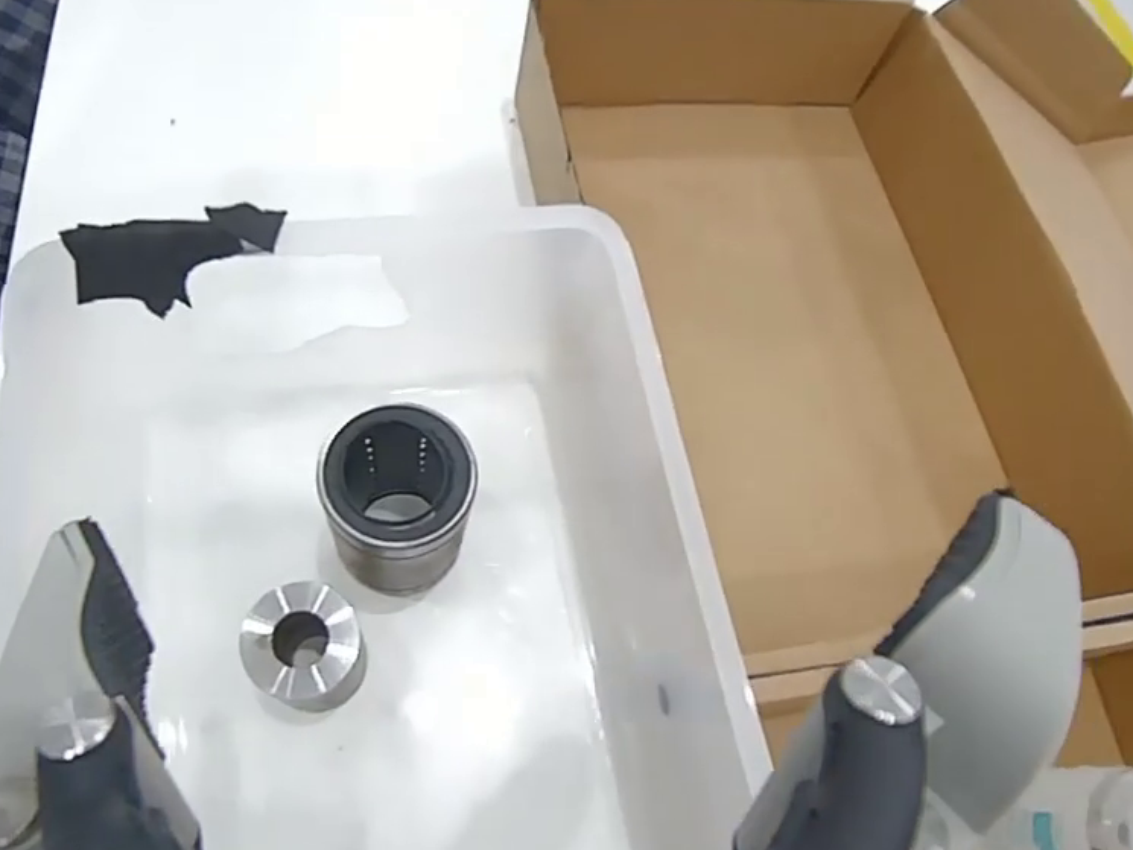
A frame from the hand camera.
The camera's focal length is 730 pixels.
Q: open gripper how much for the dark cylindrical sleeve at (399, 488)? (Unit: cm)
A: About 4.7 cm
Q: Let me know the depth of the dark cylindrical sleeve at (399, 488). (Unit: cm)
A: About 26.4 cm
